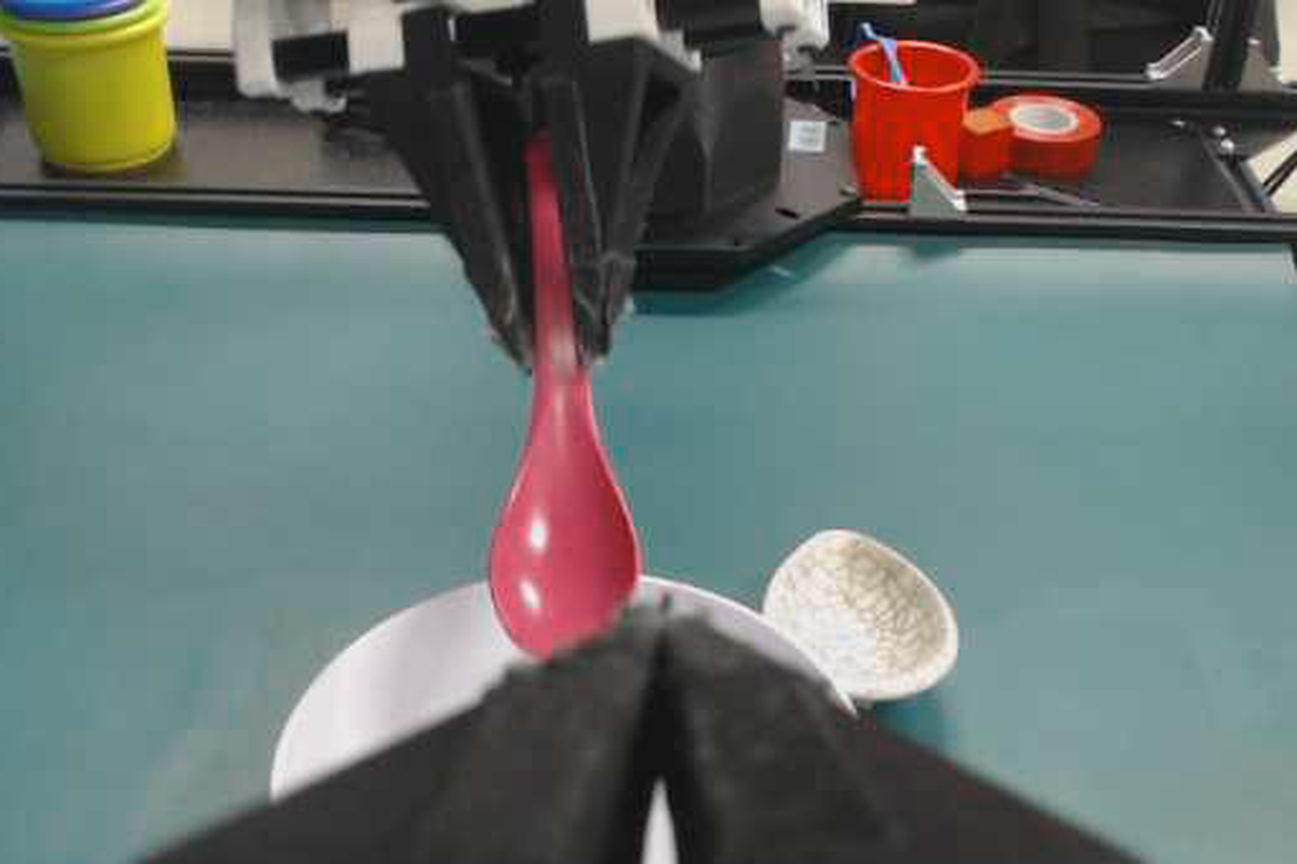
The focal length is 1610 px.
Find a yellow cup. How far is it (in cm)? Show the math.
Location: (94, 84)
Endpoints: (21, 91), (170, 75)
Size in pixels = √((170 − 21)² + (91 − 75)²) = 150 px
Actual size ≈ 7.0 cm
Depth = focal length × actual size / size in pixels = 1610 × 7.0 / 150 = 75.1 cm
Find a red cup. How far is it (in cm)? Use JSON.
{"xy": [915, 115], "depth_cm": 77.3}
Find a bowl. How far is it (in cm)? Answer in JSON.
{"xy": [383, 713], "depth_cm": 43.2}
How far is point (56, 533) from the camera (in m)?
0.568
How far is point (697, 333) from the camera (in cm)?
68.7
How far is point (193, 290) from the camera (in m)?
0.702
